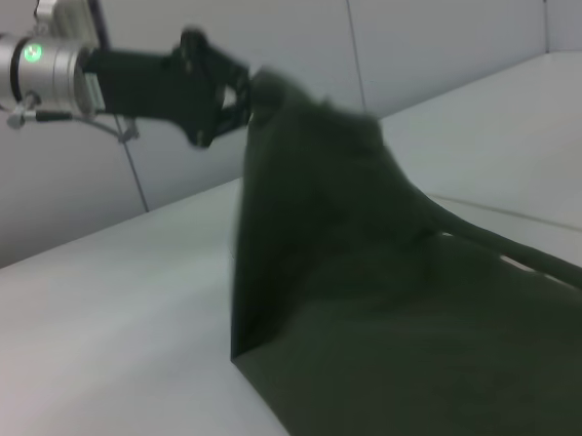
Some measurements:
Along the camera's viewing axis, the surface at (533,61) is 1.17 m out.
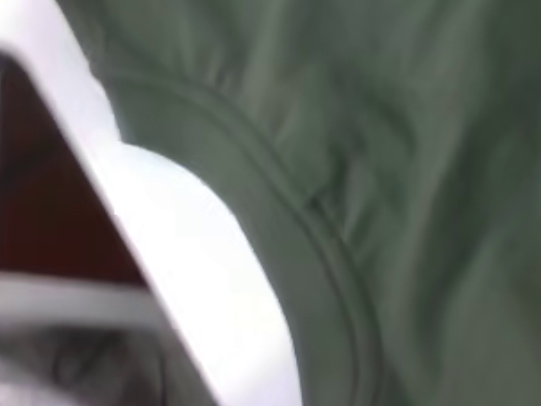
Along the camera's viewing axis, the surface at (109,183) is 0.40 m out.
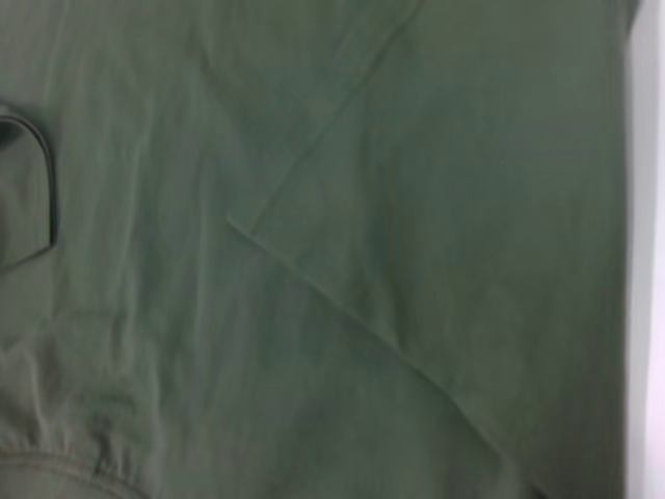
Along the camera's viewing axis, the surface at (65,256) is 0.37 m out.
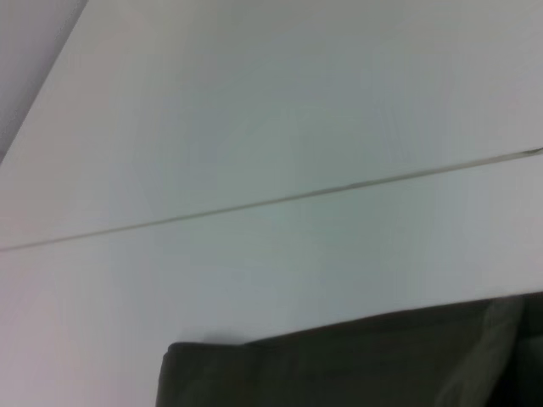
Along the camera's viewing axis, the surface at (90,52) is 0.82 m out.
